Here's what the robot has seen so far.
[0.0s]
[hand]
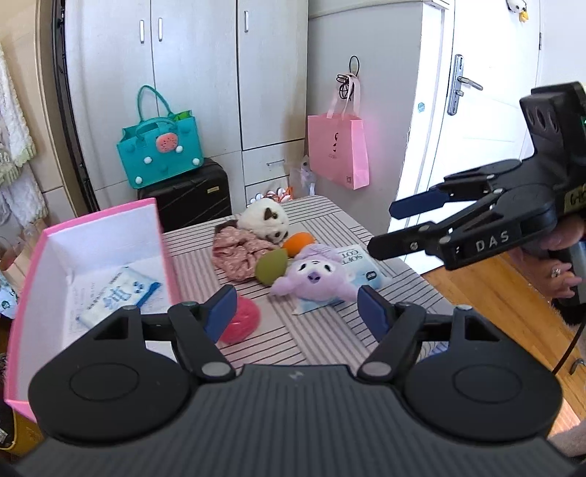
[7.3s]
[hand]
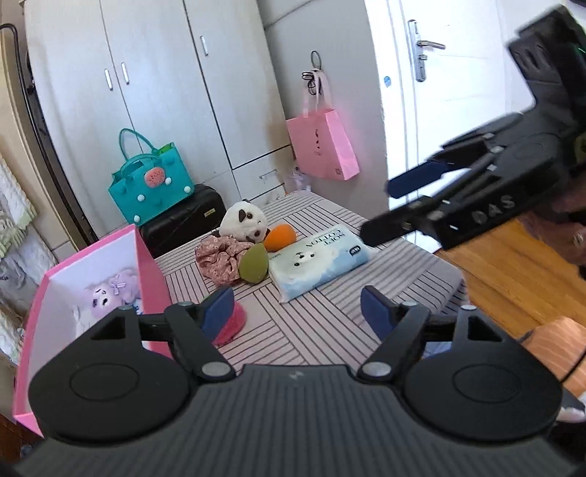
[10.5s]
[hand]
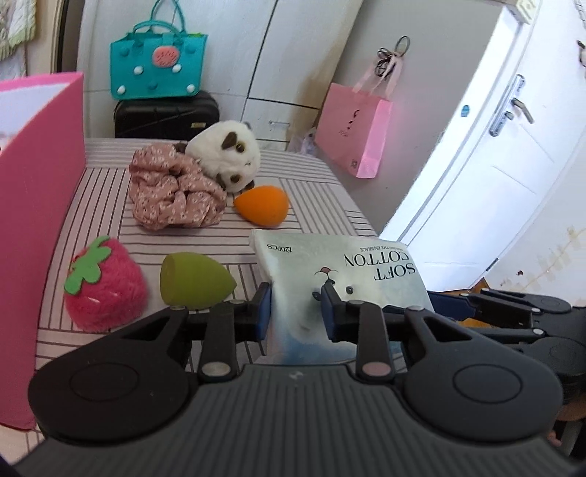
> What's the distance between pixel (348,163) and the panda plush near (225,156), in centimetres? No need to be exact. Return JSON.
{"estimate_cm": 67}
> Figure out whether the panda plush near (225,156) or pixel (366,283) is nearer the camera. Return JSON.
{"estimate": "pixel (366,283)"}
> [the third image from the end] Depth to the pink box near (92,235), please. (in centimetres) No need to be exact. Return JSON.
{"estimate_cm": 34}
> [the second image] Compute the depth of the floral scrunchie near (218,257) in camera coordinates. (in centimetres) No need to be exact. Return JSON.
{"estimate_cm": 41}
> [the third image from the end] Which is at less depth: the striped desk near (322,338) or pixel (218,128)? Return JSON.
{"estimate": "striped desk near (322,338)"}
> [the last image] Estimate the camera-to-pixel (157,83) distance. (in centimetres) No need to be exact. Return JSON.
{"estimate_cm": 68}
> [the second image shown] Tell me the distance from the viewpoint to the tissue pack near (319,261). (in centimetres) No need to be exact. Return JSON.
{"estimate_cm": 37}
